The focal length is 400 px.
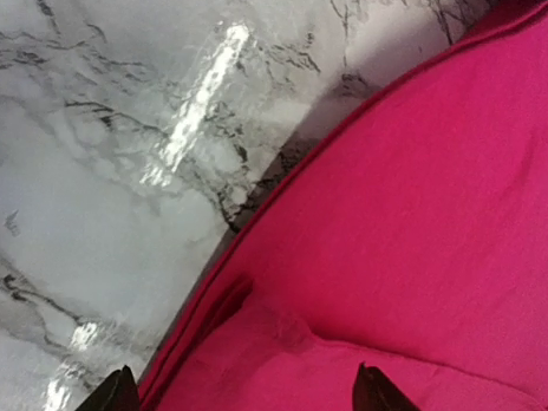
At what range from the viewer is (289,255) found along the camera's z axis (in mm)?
132

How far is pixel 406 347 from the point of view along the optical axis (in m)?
0.17

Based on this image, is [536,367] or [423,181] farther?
[536,367]

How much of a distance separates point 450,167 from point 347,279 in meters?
0.06

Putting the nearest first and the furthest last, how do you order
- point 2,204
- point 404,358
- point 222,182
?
point 2,204, point 222,182, point 404,358

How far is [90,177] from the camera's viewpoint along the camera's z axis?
0.331ft

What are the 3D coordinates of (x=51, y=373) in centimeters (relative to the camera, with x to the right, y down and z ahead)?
(-7.2, 5.7, 11.0)

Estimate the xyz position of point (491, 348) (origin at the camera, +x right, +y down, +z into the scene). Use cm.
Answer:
(13.9, 9.1, 21.7)

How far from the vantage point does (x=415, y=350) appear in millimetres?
179

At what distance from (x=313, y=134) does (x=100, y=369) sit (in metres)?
0.10

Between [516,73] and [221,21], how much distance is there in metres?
0.14

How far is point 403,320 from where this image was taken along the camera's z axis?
0.17 metres

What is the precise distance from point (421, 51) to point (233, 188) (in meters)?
0.09

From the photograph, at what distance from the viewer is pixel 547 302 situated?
0.789 ft

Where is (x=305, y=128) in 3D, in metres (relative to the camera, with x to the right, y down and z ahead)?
(0.010, -0.024, 0.124)

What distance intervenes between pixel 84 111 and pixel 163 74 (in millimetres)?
24

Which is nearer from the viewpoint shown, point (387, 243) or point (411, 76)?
point (411, 76)

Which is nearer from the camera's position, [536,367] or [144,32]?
[144,32]

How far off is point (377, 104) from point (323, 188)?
0.111 ft

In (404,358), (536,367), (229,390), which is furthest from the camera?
(536,367)

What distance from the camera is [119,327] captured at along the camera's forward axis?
0.379 ft

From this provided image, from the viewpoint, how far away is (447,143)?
14.9 cm

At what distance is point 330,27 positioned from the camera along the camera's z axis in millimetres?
118
